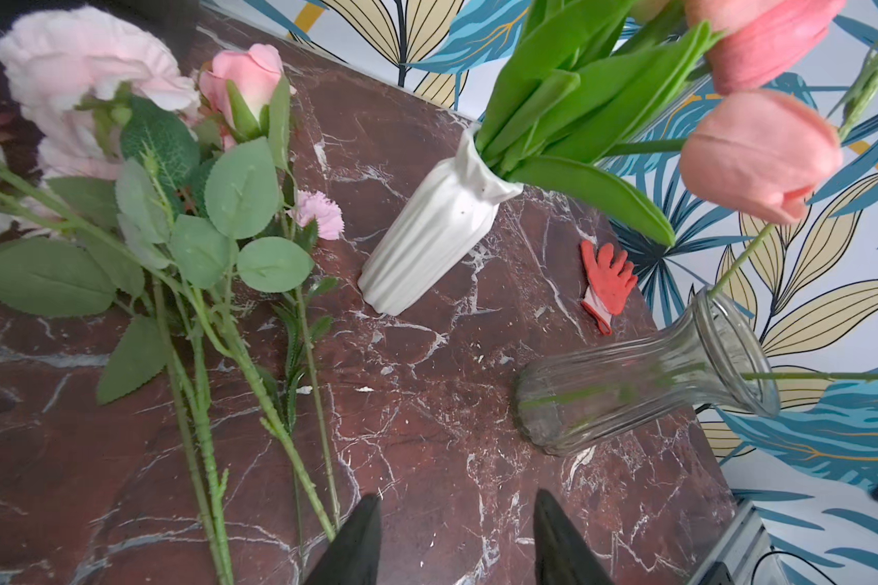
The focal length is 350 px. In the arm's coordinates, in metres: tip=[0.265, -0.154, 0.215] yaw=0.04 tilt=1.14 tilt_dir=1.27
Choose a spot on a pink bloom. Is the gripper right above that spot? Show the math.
Pink bloom: at (761, 151)
Spot straight below the gripper: (278, 526)
Offset right in the image: about 0.060 m
Offset up in the image: about 0.094 m
Image right, in the arm's axes = (cos(yaw), sin(yaw)) = (cos(0.04), sin(0.04)) = (0.999, 0.040)
Image up, in the arm's axes = (-sin(yaw), cos(yaw)) = (-0.040, 0.999)
Move = offset right * image right + offset up * image up = 0.060 * (0.999, 0.040) + 0.094 * (-0.040, 0.999) = (0.056, 0.096) m
Goal = tip + move = (0.265, -0.154) + (0.056, 0.096) = (0.321, -0.058) m
Distance to move = sqrt(0.056^2 + 0.096^2) = 0.111 m
Lined up (within 0.02 m)? 0.111 >= 0.02, so no
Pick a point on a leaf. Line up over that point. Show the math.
Leaf: at (138, 357)
Spot straight below the gripper: (278, 526)
Offset right in the image: about -0.108 m
Offset up in the image: about 0.086 m
Image right, in the arm's axes = (cos(yaw), sin(yaw)) = (cos(0.04), sin(0.04)) = (0.999, 0.040)
Image up, in the arm's axes = (-sin(yaw), cos(yaw)) = (-0.040, 0.999)
Move = offset right * image right + offset up * image up = -0.108 * (0.999, 0.040) + 0.086 * (-0.040, 0.999) = (-0.111, 0.082) m
Goal = tip + move = (0.265, -0.154) + (-0.111, 0.082) = (0.154, -0.072) m
Distance to move = sqrt((-0.111)^2 + 0.082^2) = 0.138 m
Lined up before moving (within 0.02 m)? 0.138 >= 0.02, so no
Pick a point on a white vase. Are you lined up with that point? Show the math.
White vase: at (444, 220)
Spot straight below the gripper: (278, 526)
Offset right in the image: about 0.034 m
Offset up in the image: about 0.169 m
Image right, in the arm's axes = (cos(yaw), sin(yaw)) = (cos(0.04), sin(0.04)) = (0.999, 0.040)
Image up, in the arm's axes = (-sin(yaw), cos(yaw)) = (-0.040, 0.999)
Move = offset right * image right + offset up * image up = 0.034 * (0.999, 0.040) + 0.169 * (-0.040, 0.999) = (0.027, 0.170) m
Goal = tip + move = (0.265, -0.154) + (0.027, 0.170) = (0.292, 0.016) m
Distance to move = sqrt(0.027^2 + 0.170^2) = 0.172 m
Lined up (within 0.02 m)? 0.172 >= 0.02, so no
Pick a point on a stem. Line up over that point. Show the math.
Stem: at (307, 334)
Spot straight below the gripper: (278, 526)
Offset right in the image: about -0.016 m, after correcting for the viewing angle (in raw pixels, the point is right of the landing spot)
Offset up in the image: about 0.118 m
Image right, in the arm's axes = (cos(yaw), sin(yaw)) = (cos(0.04), sin(0.04)) = (0.999, 0.040)
Image up, in the arm's axes = (-sin(yaw), cos(yaw)) = (-0.040, 0.999)
Move = offset right * image right + offset up * image up = -0.016 * (0.999, 0.040) + 0.118 * (-0.040, 0.999) = (-0.021, 0.117) m
Goal = tip + move = (0.265, -0.154) + (-0.021, 0.117) = (0.244, -0.037) m
Distance to move = sqrt((-0.021)^2 + 0.117^2) = 0.119 m
Lined up before moving (within 0.02 m)? 0.119 >= 0.02, so no
